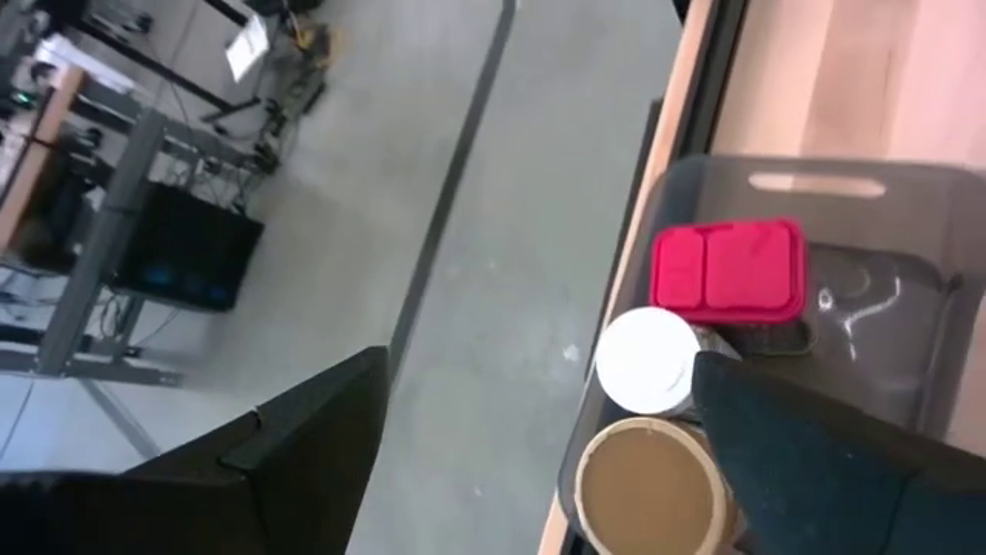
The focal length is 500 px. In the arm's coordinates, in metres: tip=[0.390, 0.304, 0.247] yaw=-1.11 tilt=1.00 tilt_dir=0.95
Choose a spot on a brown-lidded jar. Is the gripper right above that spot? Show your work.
Brown-lidded jar: at (647, 481)
Where the gripper would land: (691, 440)
Offset right in the picture ≈ -0.019 m
Offset up in the picture ≈ -0.013 m
Picture right, in the arm's axes = (cos(yaw), sin(yaw)) = (cos(-1.11), sin(-1.11)) = (0.445, -0.896)
Picture up, in the arm's axes = (-sin(yaw), cos(yaw)) = (0.896, 0.445)
Move = offset right × picture right + offset up × picture up = -0.019 × (0.445, -0.896) + (-0.013) × (0.896, 0.445) = (-0.020, 0.011) m
Goal = tip + move = (0.390, 0.304) + (-0.020, 0.011) = (0.370, 0.315) m
Length of the move = √((-0.020)² + 0.011²) = 0.023 m
Lined up (within 0.02 m)? 0.023 ≥ 0.02, so no
